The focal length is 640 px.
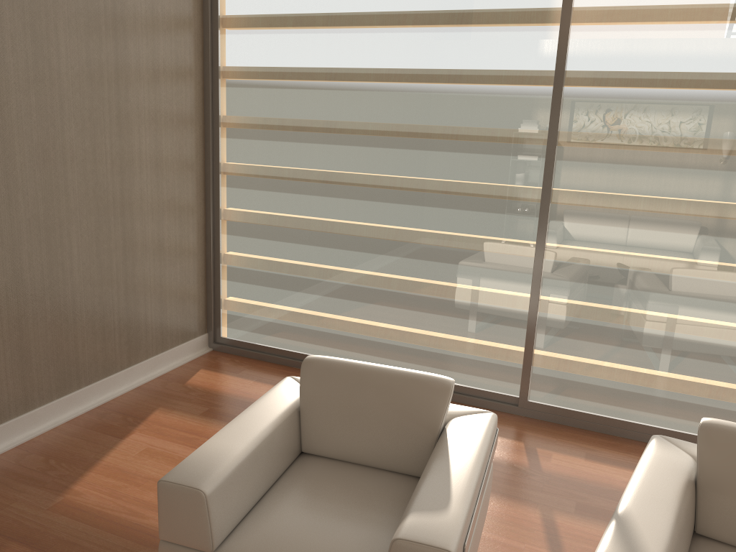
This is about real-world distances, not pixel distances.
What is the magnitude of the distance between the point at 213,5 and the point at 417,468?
3.17 metres

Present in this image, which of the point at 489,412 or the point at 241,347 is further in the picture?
the point at 241,347

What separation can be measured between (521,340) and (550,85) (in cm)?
140

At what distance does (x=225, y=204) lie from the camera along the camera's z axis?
427 centimetres

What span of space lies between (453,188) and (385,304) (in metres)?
0.83

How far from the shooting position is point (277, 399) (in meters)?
2.41

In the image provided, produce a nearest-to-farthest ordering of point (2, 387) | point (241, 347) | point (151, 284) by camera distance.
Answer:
point (2, 387)
point (151, 284)
point (241, 347)

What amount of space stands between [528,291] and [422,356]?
774 mm

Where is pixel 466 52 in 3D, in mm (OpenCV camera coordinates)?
(535, -1213, 3453)

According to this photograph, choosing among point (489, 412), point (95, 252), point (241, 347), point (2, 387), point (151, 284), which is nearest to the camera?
point (489, 412)

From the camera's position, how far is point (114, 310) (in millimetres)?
3661

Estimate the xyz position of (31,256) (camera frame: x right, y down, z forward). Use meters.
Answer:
(-1.64, -0.09, 3.11)

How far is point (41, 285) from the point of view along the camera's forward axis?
3179 mm

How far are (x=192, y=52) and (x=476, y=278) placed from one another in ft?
7.36

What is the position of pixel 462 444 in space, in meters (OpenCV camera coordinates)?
(0.32, 0.56, 2.14)

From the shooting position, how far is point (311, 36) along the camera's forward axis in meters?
3.79

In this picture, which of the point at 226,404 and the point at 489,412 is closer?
the point at 489,412

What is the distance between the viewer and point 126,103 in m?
3.54

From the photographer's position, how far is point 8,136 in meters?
2.91

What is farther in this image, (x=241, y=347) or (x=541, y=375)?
(x=241, y=347)

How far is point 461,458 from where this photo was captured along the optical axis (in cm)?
204

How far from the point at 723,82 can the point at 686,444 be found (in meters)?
1.78

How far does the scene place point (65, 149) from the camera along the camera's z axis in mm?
3205
